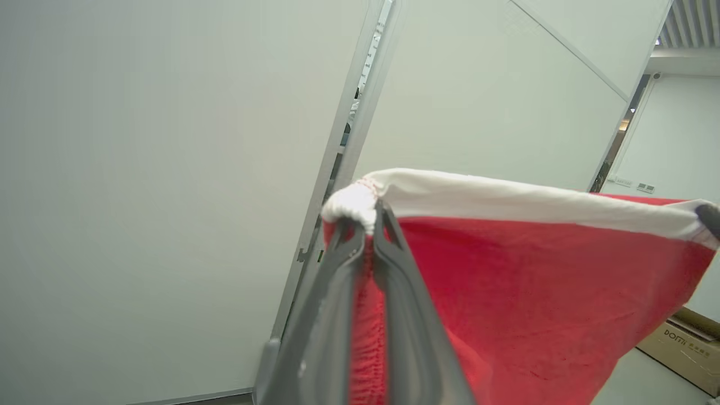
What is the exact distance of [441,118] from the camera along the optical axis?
0.719 m

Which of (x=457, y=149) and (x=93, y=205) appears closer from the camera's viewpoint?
(x=93, y=205)

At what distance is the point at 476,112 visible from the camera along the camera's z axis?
761mm

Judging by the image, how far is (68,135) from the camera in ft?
1.386

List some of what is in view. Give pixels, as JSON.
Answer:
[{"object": "brown cardboard box", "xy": [683, 349]}, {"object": "white band", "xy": [510, 198]}]

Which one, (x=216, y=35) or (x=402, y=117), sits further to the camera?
(x=402, y=117)

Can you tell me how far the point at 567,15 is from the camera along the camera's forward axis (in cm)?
79.1

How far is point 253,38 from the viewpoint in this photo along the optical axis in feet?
1.605

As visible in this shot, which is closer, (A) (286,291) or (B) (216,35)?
(B) (216,35)

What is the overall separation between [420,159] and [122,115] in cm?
63.0

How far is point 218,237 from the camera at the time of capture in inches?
22.75

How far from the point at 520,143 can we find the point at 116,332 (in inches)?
45.56

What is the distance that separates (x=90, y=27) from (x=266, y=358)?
2.571 ft

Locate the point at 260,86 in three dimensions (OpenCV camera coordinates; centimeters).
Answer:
(-19.1, -20.4, 52.2)

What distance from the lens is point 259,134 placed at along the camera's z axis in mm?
551

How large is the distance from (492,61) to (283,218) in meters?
0.680

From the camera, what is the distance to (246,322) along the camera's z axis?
2.189 ft

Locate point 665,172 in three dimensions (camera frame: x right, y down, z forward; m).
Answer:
(3.335, -0.218, 2.837)
